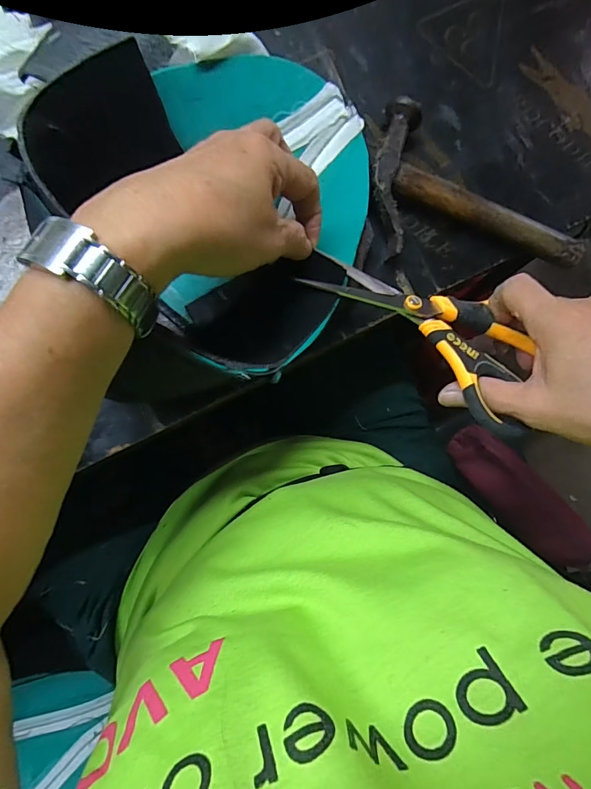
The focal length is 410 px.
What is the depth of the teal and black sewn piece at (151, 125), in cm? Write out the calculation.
Endpoints: (24, 163), (369, 163)
Actual span ~ 21.6 cm
Span in pixels = 369 - 24 = 345 px
Depth = focal length * actual span / span in pixels = 410 * 21.6 / 345 = 25.7 cm
